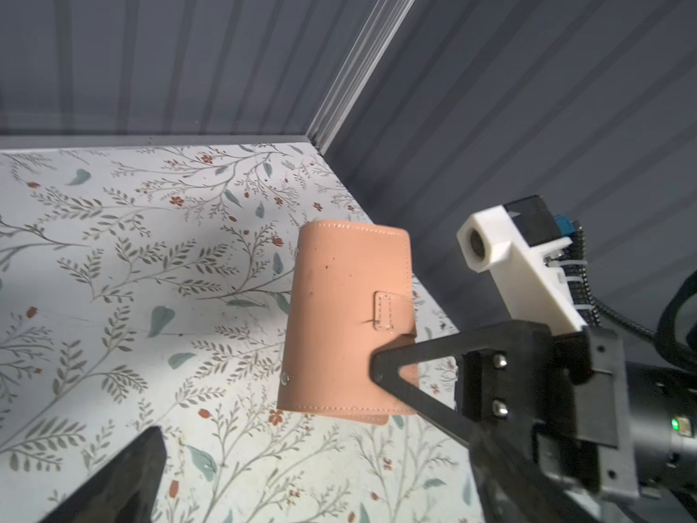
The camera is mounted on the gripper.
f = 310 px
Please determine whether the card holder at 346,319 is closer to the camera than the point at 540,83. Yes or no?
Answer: Yes
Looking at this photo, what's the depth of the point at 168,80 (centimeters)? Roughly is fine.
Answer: The distance from the camera to the point at 168,80 is 36 cm.
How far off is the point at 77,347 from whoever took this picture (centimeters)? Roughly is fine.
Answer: Relative to the camera, the point at 77,347 sits at a depth of 21 cm.
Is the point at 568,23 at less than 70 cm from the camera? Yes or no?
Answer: Yes
